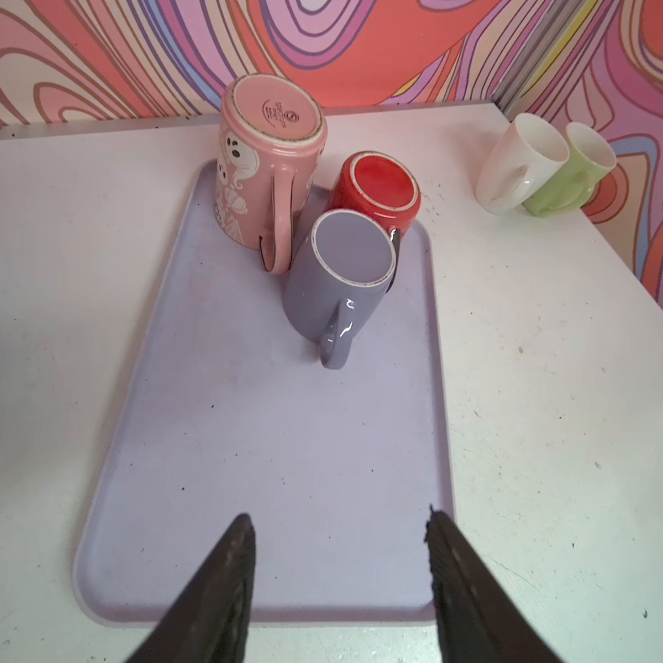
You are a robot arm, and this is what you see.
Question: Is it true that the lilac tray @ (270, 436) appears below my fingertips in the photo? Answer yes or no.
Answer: No

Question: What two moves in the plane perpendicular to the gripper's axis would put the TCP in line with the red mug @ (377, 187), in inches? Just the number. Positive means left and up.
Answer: [-1.5, 1.6]

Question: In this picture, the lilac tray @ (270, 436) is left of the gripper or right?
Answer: left

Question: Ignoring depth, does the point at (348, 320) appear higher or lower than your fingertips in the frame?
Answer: Higher

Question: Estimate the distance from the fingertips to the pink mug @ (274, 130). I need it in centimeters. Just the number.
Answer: 27.9

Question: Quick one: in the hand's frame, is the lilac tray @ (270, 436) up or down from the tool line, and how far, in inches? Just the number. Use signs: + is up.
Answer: -4.8

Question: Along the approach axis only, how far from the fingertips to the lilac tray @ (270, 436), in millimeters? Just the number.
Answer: 170

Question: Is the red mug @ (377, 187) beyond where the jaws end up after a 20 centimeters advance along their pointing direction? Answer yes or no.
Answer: Yes

